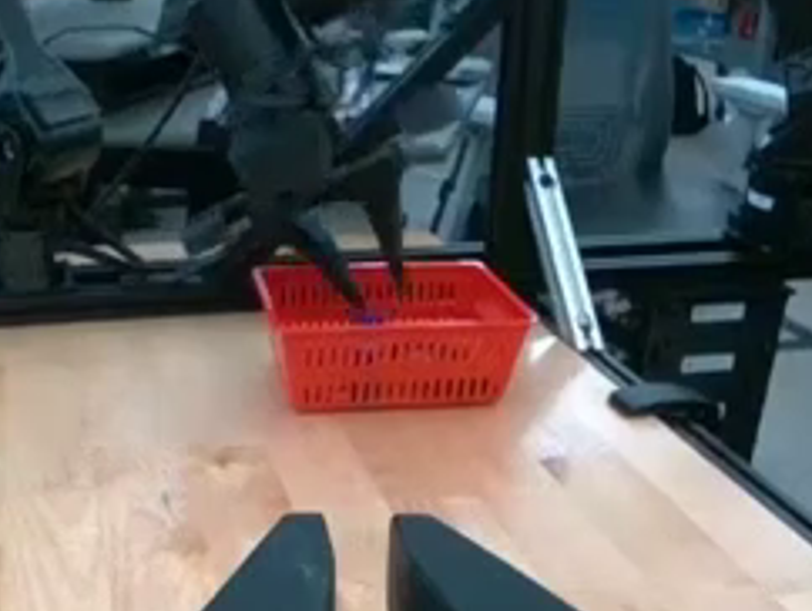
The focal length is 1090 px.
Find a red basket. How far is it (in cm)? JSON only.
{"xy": [417, 354], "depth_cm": 61.4}
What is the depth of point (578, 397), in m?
0.643
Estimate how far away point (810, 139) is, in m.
0.793
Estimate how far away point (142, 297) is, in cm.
75.9
